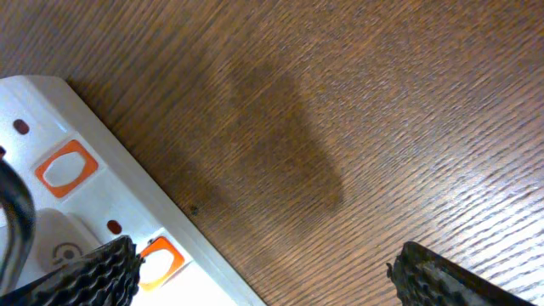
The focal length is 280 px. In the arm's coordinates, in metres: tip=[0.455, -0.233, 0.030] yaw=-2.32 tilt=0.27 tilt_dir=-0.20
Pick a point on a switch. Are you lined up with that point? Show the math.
Switch: at (63, 167)
Where the gripper would land: (281, 209)
Gap right in the image ≈ -0.090 m
Gap up in the image ≈ 0.024 m
Image right, in the arm's axes = (cos(yaw), sin(yaw)) = (cos(-2.32), sin(-2.32)) = (-0.681, -0.732)
Image up, in the arm's axes = (-sin(yaw), cos(yaw)) = (0.732, -0.681)
Move = gap right * image right + gap up * image up = -0.090 * (-0.681, -0.732) + 0.024 * (0.732, -0.681) = (0.079, 0.050) m
Goal = tip + move = (0.455, -0.233) + (0.079, 0.050) = (0.534, -0.183) m
Distance to move = sqrt(0.079^2 + 0.050^2) = 0.093 m
Lined up (within 0.02 m)? 0.093 >= 0.02, so no
